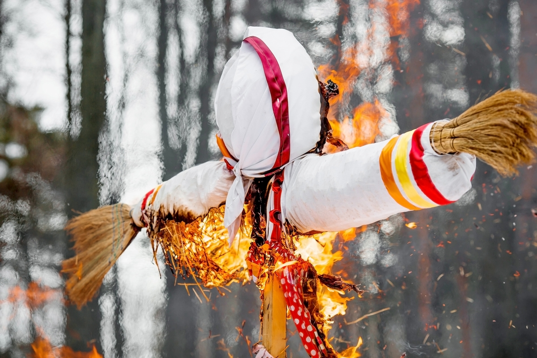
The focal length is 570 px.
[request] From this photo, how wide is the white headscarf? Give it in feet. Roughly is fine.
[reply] 1 foot, roughly.
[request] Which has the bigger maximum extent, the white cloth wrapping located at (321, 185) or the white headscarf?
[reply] Probably the white cloth wrapping.
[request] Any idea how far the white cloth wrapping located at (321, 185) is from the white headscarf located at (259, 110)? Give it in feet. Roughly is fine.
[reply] Somewhere around 1 foot.
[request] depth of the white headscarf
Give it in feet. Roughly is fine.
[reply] It's about 6 feet away.
